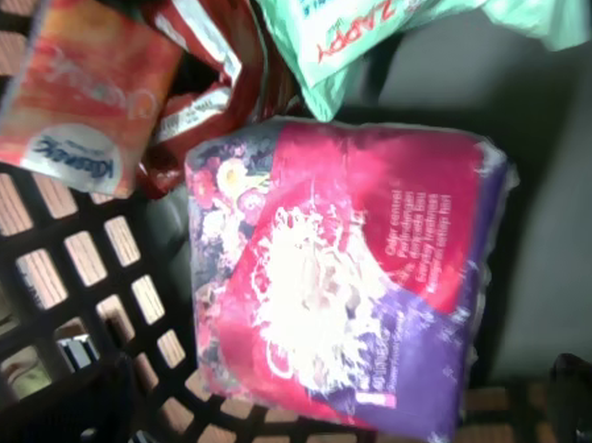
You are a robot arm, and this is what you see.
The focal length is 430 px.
**Question:** Panning a tight window horizontally from the pink-and-purple packet at x=346, y=212 toward the orange packet at x=86, y=95: is that a pan to the right or left? Return JSON.
**Answer:** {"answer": "left"}

**Question:** Loading items starting from the right side of the image, is the pink-and-purple packet at x=346, y=212 loaded after or before the orange packet at x=86, y=95? Return JSON.
**Answer:** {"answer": "before"}

**Question:** In a NumPy image array indexed as img[row, col] with row 0 at the top, is the row index of the pink-and-purple packet at x=346, y=212 larger than that of the orange packet at x=86, y=95? Return JSON.
**Answer:** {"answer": "yes"}

